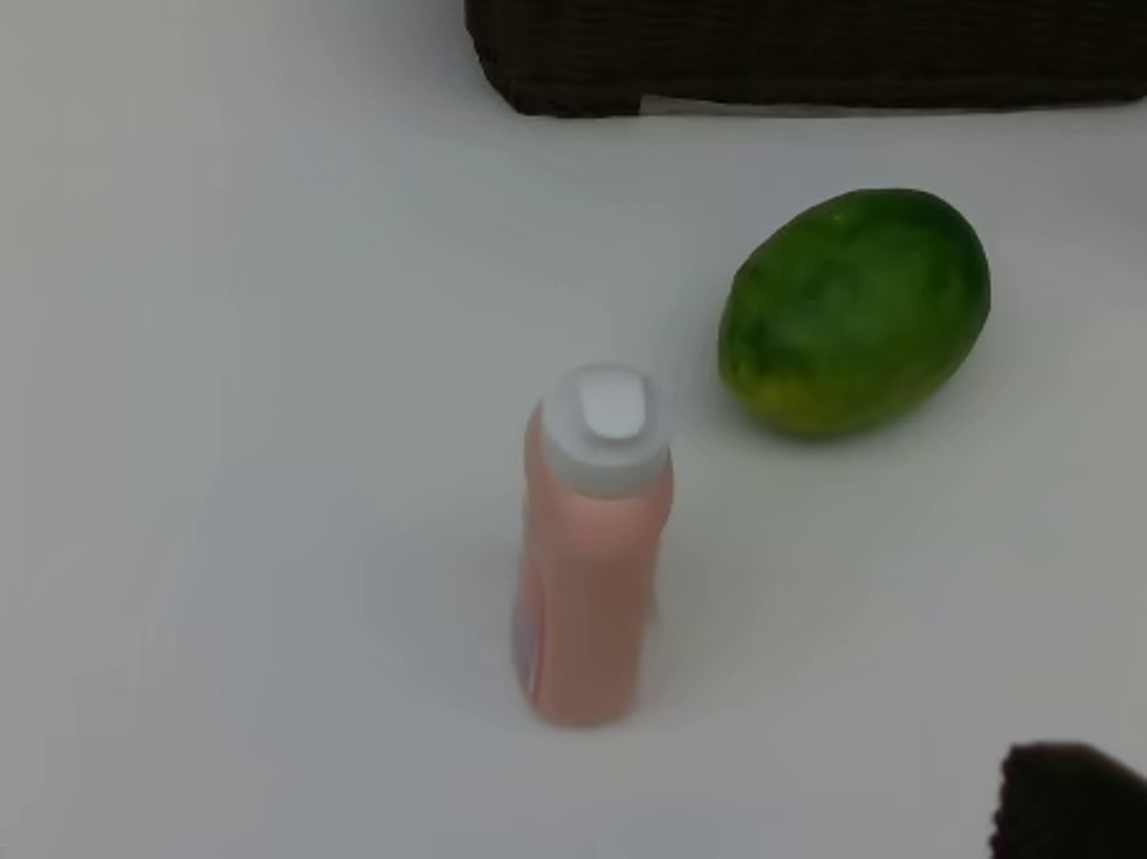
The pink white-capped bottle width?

Looks like 3.1 centimeters.

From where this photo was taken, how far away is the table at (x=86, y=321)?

It's 48.5 centimeters away.

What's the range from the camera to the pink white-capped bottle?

Roughly 33.0 centimeters.

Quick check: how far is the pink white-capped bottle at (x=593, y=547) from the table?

It's about 21.9 centimeters.

